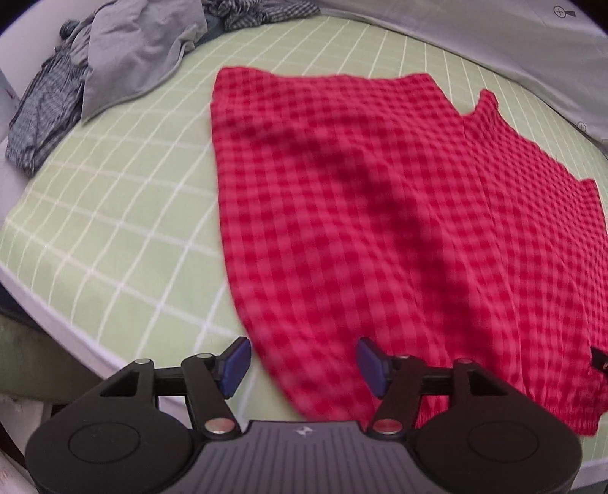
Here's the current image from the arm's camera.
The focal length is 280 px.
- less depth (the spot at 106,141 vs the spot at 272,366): the spot at 272,366
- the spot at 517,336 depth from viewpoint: 15.2 cm
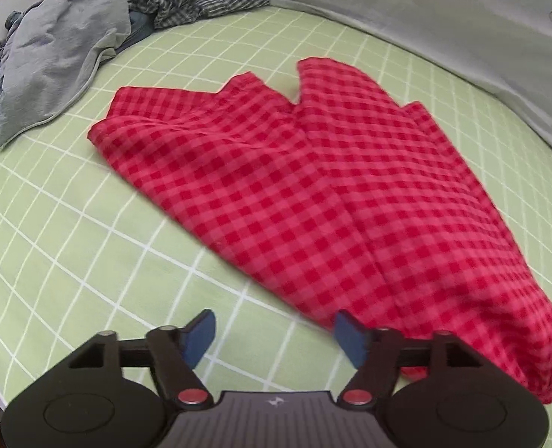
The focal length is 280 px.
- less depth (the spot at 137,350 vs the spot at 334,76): the spot at 137,350
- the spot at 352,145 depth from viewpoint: 22.3 cm
